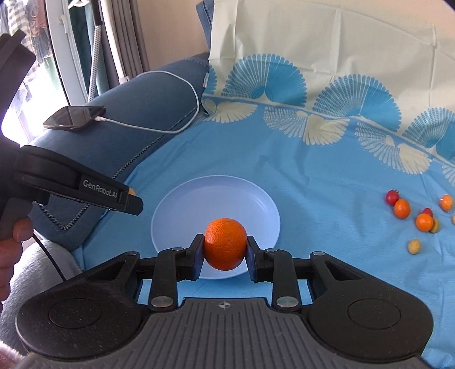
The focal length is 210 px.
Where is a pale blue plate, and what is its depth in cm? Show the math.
Location: (185, 212)
Edges: (153, 214), (277, 211)
Size in the image = √((277 − 153)² + (214 − 211)²) = 124 px
Actual size ≈ 20.1 cm
Distance from the camera = focal length × actual size / size in the image = 210 × 20.1 / 124 = 34.0 cm
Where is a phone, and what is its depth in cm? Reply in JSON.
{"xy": [70, 118], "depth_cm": 32.6}
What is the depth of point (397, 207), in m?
0.312
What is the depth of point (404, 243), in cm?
27.4
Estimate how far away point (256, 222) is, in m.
0.334
